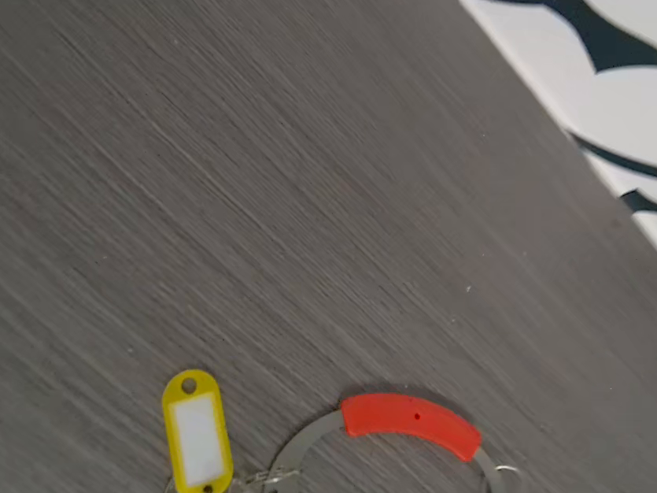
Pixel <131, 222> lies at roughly 243 mm from the camera.
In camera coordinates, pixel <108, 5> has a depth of 262 mm.
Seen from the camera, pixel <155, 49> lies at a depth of 267 mm.
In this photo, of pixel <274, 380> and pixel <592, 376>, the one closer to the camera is pixel <274, 380>.
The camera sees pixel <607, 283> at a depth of 363 mm.
